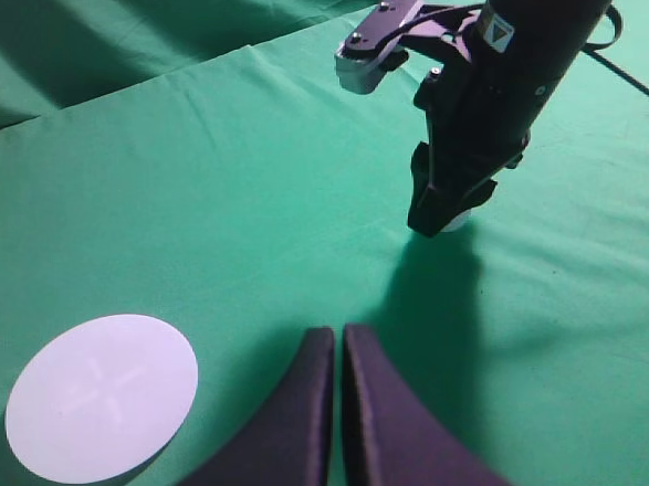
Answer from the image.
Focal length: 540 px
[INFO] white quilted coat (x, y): Not visible
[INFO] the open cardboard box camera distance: Open cardboard box not visible
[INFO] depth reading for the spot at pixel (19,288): 17.9 in
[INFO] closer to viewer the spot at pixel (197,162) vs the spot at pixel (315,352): The spot at pixel (315,352)
